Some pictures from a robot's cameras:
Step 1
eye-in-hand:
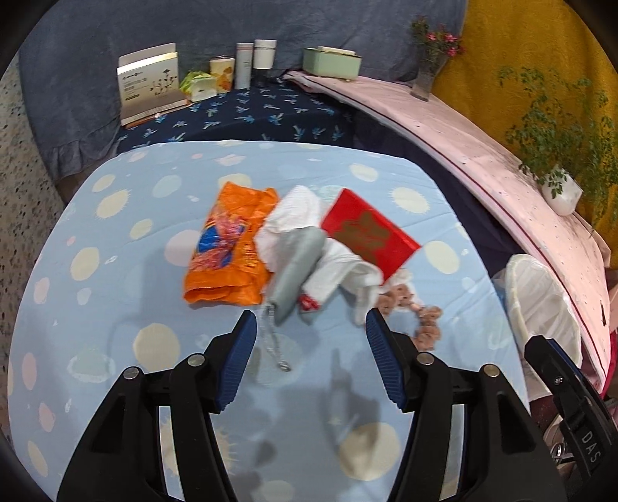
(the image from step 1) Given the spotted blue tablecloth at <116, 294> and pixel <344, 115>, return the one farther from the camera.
Pixel <344, 115>.

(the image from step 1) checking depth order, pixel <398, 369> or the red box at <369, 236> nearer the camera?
Pixel <398, 369>.

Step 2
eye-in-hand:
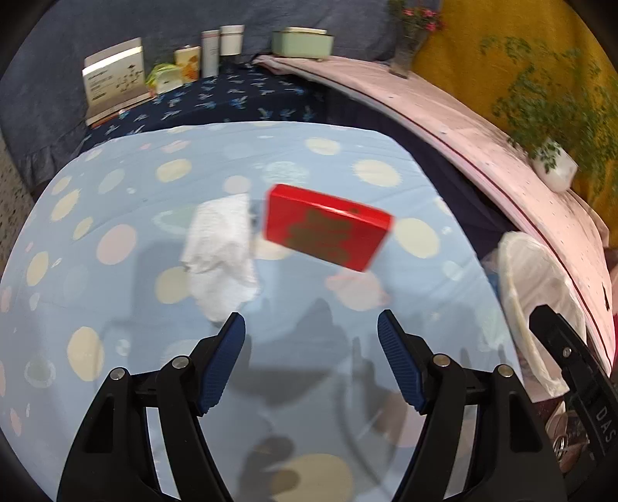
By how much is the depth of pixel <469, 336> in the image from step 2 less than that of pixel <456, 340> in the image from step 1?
0.033 m.

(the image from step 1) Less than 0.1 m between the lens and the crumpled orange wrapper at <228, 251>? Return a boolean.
False

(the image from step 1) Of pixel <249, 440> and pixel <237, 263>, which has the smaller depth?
Pixel <249, 440>.

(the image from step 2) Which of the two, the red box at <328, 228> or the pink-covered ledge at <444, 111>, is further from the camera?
The pink-covered ledge.

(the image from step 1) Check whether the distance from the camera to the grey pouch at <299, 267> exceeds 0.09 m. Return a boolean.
True

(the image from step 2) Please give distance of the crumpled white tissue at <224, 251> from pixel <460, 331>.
~0.209 m.

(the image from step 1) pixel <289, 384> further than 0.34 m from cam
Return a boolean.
False

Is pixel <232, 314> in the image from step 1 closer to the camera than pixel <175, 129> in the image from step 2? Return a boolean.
True

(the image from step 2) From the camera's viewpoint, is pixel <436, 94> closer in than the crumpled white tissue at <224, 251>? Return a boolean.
False

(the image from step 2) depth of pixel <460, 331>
~0.171 m.

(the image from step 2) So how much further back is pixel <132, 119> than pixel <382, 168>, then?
~0.097 m.

